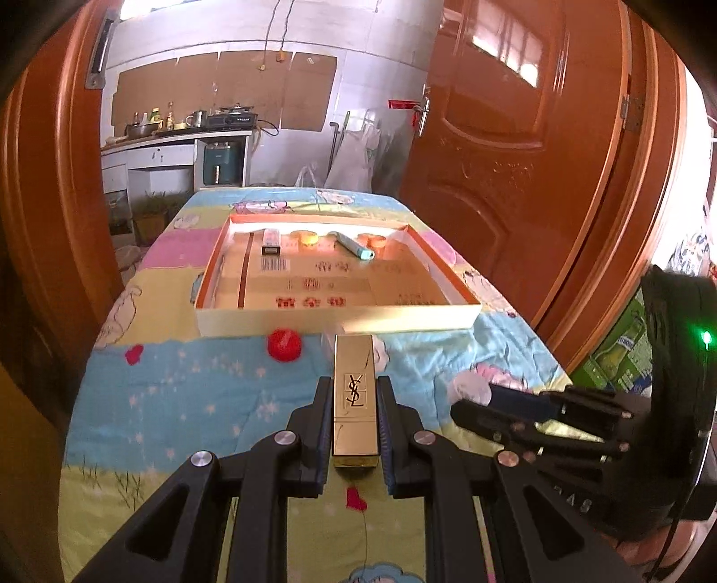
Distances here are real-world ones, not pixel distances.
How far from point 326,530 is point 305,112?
225.5 centimetres

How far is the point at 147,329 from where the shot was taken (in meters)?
0.211

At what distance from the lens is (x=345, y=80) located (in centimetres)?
153.3

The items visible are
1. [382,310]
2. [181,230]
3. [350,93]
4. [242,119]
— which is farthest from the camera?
[350,93]

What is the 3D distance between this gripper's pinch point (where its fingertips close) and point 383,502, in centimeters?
9.2

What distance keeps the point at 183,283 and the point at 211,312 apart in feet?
0.361

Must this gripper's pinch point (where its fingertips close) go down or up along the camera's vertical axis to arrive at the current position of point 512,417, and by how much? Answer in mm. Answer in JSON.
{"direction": "down", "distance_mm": 20}

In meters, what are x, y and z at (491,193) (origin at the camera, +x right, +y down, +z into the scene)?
(0.387, -0.344, 0.663)

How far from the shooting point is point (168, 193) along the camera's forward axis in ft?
4.958

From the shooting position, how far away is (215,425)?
0.166 m

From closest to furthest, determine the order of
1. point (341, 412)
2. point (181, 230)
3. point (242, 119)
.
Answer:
1. point (341, 412)
2. point (181, 230)
3. point (242, 119)

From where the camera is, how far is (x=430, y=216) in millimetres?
956

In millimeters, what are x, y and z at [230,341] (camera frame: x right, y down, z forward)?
(-113, 25, 229)

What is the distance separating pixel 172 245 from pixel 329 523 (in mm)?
398

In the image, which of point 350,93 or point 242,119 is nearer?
point 242,119

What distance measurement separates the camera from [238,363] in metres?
0.214

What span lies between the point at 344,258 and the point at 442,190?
70.0cm

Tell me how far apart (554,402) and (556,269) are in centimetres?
52.6

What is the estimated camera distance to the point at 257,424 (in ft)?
0.579

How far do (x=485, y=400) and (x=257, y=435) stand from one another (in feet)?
0.510

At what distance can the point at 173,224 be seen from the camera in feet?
1.288

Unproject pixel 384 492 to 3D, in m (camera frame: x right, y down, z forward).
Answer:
(0.019, 0.119, 0.155)

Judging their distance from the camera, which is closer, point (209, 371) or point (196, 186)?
point (209, 371)

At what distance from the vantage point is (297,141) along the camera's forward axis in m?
1.741

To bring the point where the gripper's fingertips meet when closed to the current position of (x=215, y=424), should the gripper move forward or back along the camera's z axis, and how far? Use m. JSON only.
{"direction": "forward", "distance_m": 0.037}

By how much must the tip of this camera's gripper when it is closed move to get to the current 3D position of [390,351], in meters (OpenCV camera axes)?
(0.032, 0.001, 0.127)

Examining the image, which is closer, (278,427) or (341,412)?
(341,412)
